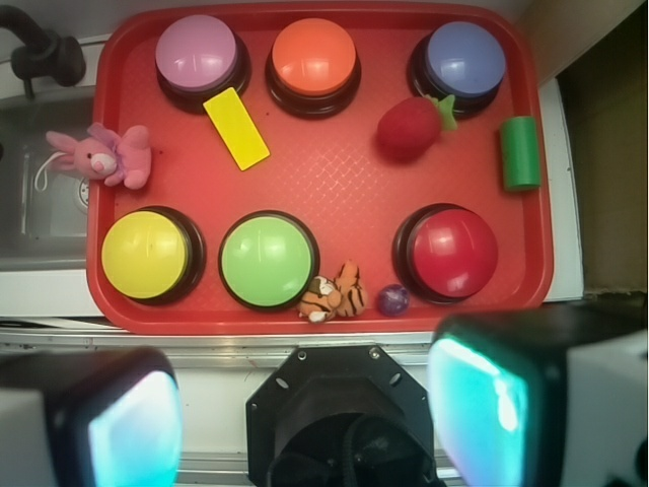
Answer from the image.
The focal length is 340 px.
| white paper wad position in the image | Not in view. |
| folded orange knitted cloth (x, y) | Not in the image. |
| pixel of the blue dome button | 464,60 |
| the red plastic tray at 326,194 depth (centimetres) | 30.7 |
